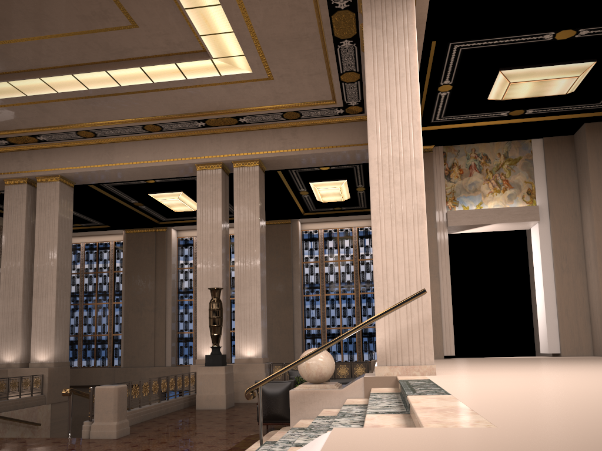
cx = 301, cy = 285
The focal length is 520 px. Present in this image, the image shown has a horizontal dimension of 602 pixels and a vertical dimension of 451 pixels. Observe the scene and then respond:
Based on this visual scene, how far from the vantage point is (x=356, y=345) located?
20185mm

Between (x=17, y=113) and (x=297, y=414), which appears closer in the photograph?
(x=297, y=414)

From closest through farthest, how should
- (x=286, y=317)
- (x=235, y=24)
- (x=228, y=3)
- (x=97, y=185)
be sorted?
(x=228, y=3), (x=235, y=24), (x=97, y=185), (x=286, y=317)

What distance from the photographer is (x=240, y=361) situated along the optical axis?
1330 cm

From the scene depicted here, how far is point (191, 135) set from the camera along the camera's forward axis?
14.0 meters

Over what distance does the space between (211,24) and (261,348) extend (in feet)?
24.5

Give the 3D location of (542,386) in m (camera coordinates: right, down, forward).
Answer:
(2.08, 0.88, 4.47)

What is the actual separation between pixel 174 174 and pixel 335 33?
6827mm

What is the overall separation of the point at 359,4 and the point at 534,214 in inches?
287

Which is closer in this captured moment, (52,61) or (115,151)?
(52,61)

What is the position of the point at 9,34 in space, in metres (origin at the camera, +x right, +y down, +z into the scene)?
(-5.59, -4.80, 9.93)

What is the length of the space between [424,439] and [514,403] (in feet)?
4.70

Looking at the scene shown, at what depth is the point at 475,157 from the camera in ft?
42.8

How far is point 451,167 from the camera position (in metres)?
13.1

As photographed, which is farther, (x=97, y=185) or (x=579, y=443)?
(x=97, y=185)

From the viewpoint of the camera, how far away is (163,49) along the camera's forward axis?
10522 mm

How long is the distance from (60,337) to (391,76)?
38.5ft

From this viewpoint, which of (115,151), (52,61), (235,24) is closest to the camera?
(235,24)

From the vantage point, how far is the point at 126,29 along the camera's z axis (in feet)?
32.3

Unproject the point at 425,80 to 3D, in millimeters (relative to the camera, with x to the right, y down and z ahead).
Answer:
(2433, -3991, 10087)

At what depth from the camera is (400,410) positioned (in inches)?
164

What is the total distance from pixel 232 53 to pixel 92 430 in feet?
25.0

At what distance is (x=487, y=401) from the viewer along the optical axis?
11.3 feet
